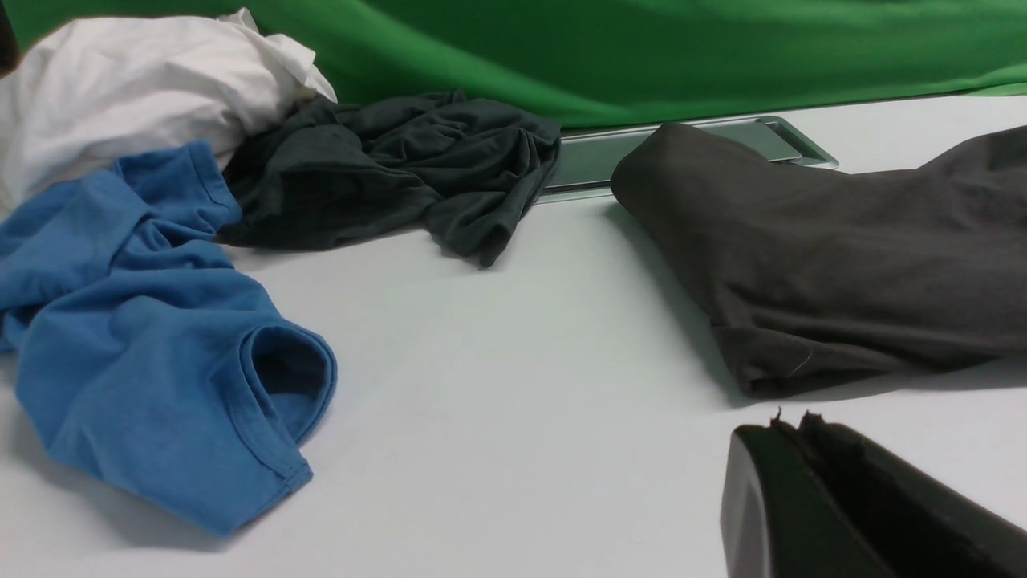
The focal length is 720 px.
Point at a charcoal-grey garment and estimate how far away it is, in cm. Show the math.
Location: (440, 159)
Opposite edges: (233, 158), (544, 184)
Size in the image = √((544 − 233)² + (184 − 158)²) = 312 px
Physical size ≈ 22.9 cm
Distance = focal length × physical size / size in the image = 720 × 22.9 / 312 = 52.8 cm
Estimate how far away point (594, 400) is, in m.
0.361
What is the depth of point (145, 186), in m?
0.483
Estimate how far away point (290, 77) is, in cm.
52.6
